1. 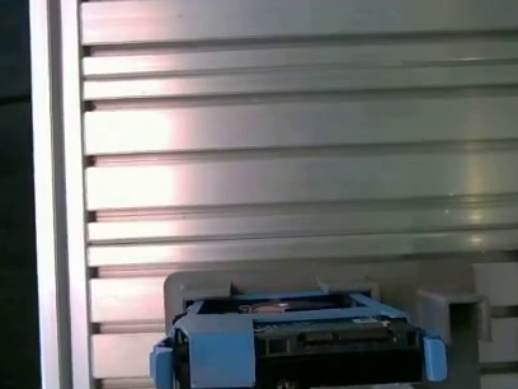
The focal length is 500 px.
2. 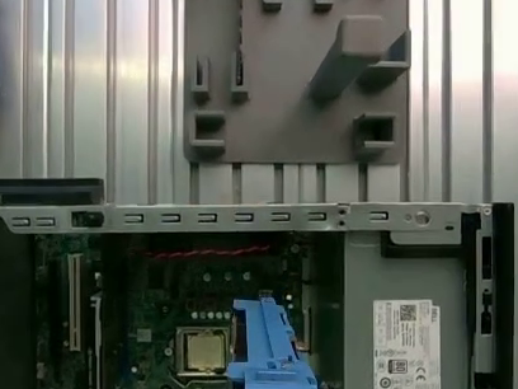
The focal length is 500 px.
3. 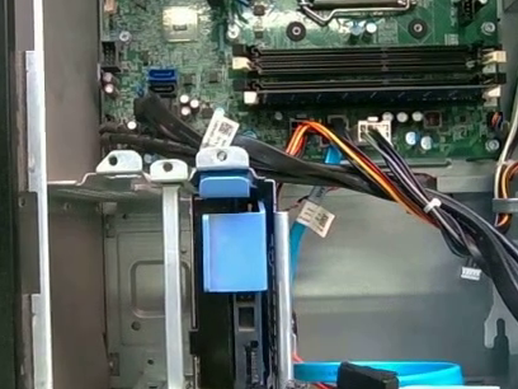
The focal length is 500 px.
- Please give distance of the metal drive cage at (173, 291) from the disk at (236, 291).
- 0.021 metres
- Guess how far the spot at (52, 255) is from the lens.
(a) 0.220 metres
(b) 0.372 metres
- a
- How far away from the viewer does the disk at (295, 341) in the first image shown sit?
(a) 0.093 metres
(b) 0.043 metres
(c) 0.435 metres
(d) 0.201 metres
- d
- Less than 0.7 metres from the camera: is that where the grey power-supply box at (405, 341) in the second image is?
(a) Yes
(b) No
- a
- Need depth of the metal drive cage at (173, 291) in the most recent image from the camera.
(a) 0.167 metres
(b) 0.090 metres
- a
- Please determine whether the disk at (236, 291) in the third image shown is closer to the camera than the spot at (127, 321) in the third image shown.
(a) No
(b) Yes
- b
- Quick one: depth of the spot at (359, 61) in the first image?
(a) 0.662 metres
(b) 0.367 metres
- b
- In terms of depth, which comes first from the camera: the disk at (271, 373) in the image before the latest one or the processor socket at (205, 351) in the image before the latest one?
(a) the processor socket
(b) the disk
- b
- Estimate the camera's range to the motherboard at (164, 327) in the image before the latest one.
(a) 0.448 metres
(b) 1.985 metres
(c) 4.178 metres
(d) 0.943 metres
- a
